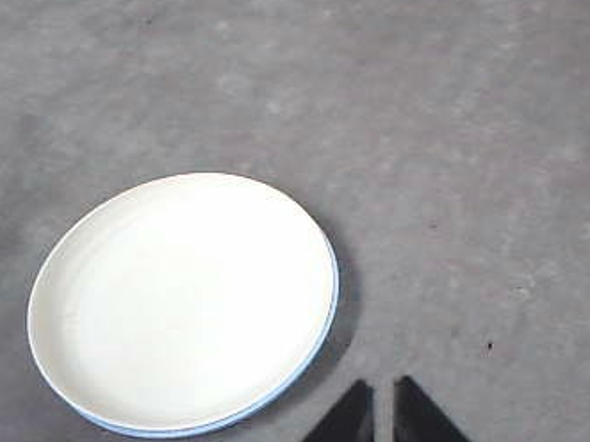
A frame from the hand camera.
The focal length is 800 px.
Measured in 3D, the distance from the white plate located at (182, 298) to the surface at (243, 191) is 9.2 cm.
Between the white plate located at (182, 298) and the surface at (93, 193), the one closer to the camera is the white plate located at (182, 298).
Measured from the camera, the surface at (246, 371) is 52.4 cm away.
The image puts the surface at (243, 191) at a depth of 60.4 cm.
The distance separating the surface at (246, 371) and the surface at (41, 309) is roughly 15.3 cm.
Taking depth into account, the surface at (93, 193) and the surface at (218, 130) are 11.3 cm apart.
